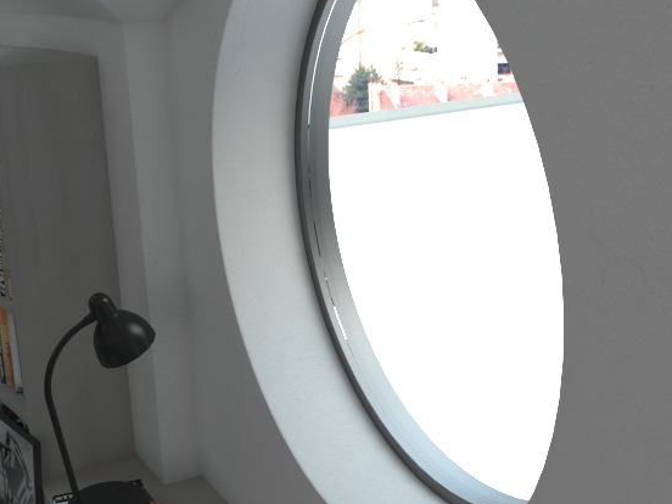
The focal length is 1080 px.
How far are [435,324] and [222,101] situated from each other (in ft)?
55.6

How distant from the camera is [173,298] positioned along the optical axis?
3.36 metres

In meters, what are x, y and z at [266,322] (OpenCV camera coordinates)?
(-0.20, 0.20, 3.09)

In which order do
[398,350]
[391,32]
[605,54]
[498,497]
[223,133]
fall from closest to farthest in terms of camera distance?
1. [605,54]
2. [223,133]
3. [498,497]
4. [398,350]
5. [391,32]

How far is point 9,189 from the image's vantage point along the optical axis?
3.29 m

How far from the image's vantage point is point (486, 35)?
2951 cm

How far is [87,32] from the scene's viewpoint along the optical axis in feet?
11.1

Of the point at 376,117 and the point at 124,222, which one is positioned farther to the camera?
the point at 376,117

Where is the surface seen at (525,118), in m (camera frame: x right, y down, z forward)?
(3.68, -2.59, 21.01)

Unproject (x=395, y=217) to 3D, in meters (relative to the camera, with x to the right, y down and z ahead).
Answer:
(1.11, -0.66, 20.40)

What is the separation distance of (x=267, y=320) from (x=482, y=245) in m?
17.9

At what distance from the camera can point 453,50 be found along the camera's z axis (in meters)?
29.5

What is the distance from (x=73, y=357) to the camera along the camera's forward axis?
3530 mm

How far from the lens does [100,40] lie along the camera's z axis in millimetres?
3291

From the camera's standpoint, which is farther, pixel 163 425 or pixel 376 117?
pixel 376 117

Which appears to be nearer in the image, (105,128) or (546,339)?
(105,128)

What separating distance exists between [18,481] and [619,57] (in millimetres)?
2710

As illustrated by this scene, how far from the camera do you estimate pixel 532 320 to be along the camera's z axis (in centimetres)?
1990

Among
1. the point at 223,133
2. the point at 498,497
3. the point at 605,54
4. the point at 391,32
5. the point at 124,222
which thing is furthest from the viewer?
the point at 391,32

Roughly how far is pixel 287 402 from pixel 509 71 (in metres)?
27.7

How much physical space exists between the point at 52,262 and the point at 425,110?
17466 millimetres

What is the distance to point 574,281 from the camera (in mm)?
1757

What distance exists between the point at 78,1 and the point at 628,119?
6.42 feet
